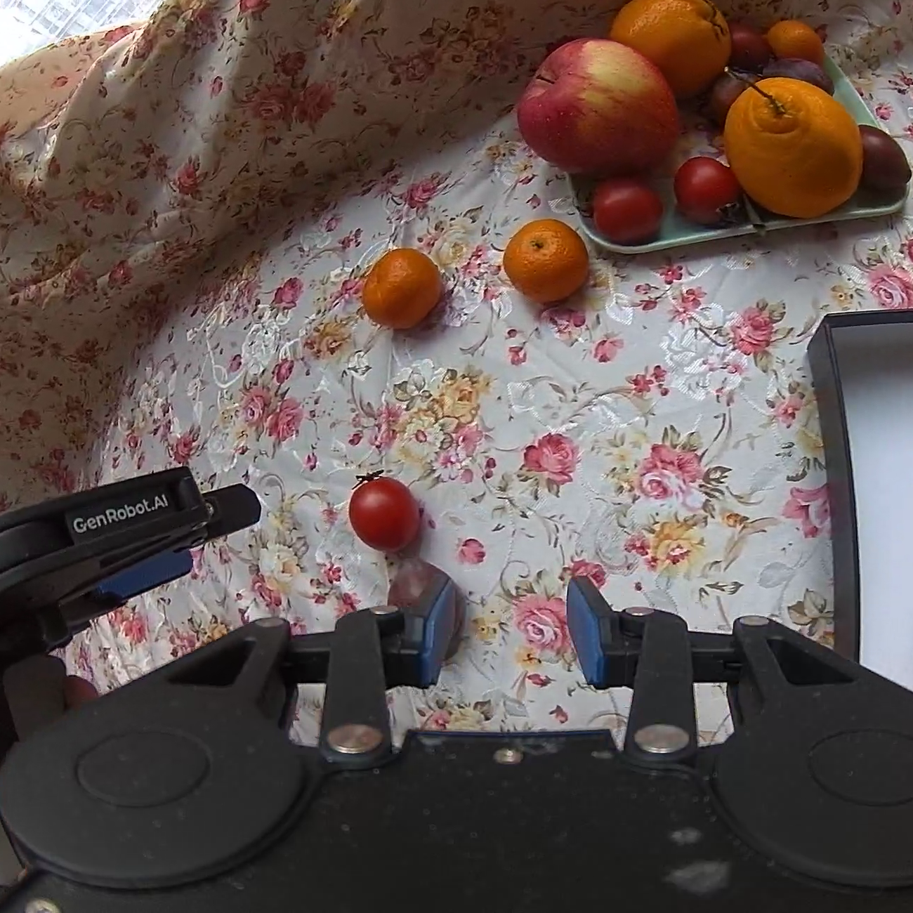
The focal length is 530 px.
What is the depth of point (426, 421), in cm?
26.4
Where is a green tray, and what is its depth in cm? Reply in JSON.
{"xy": [708, 232], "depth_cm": 21.9}
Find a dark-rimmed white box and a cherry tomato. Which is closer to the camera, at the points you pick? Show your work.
Dark-rimmed white box: at (834, 457), depth ≈ 17.9 cm
Cherry tomato: at (383, 515), depth ≈ 23.7 cm
Depths: 17.9 < 23.7
Closer to the camera: dark-rimmed white box
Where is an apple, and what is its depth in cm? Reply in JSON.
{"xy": [596, 106], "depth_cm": 18.4}
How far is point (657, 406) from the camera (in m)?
0.227
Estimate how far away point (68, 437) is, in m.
0.404
